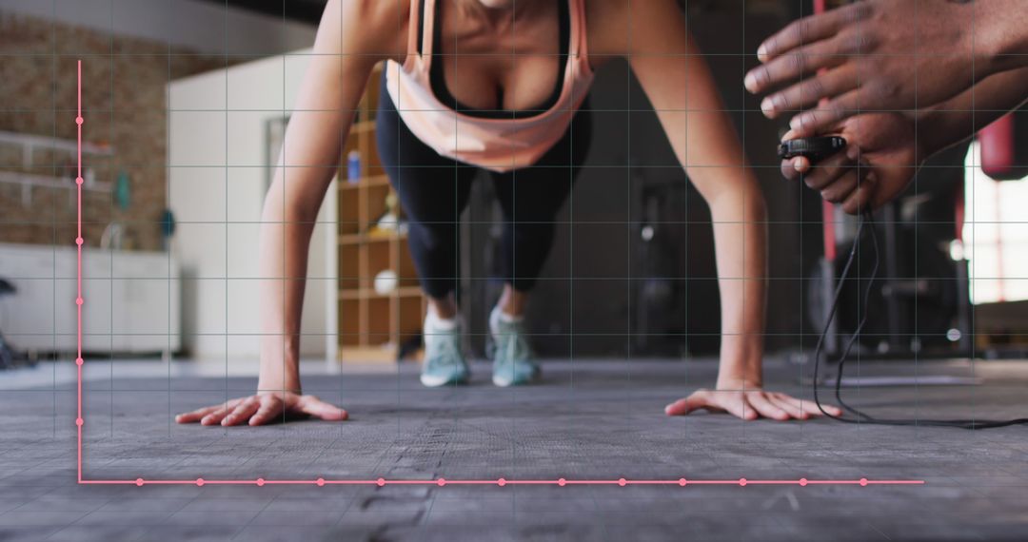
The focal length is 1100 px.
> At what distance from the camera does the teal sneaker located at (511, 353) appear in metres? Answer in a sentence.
The estimated depth of the teal sneaker located at (511, 353) from the camera is 2.33m.
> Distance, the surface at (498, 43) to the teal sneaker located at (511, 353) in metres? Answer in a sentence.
From the surface at (498, 43) to the teal sneaker located at (511, 353) it is 0.74m.
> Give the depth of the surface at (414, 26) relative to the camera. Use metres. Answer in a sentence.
The distance from the camera to the surface at (414, 26) is 1.78m.
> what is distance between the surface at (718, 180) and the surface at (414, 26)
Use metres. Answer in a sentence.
The Euclidean distance from the surface at (718, 180) to the surface at (414, 26) measures 0.55m.
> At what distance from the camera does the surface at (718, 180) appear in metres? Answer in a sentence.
The z-distance from the camera to the surface at (718, 180) is 1.79m.
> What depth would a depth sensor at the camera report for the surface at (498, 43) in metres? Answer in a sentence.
From the lens, the surface at (498, 43) is about 1.84m away.
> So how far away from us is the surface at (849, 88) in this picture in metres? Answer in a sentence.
The camera sees the surface at (849, 88) at a depth of 1.75m.
